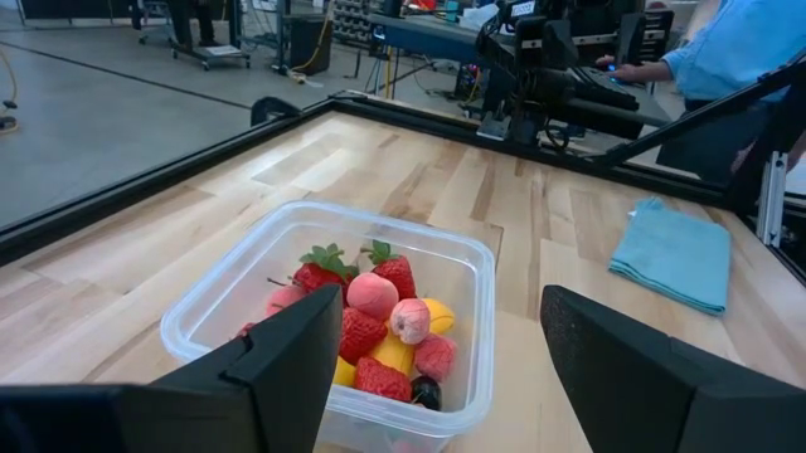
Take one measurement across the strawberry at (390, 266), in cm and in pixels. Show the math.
True size ≈ 4.9 cm
Edge pixels: (372, 248), (415, 291)
Size in the image = √((415 − 372)² + (291 − 248)²) = 61 px
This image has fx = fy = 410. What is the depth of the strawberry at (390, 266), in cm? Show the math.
Depth = focal length × true size / size in the image = 410 × 4.9 / 61 = 32.9 cm
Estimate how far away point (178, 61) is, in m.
4.05
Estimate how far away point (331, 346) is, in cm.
9.4
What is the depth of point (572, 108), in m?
0.95
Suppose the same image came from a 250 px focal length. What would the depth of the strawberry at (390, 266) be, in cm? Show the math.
Depth = focal length × true size / size in the image = 250 × 4.9 / 61 = 20.1 cm
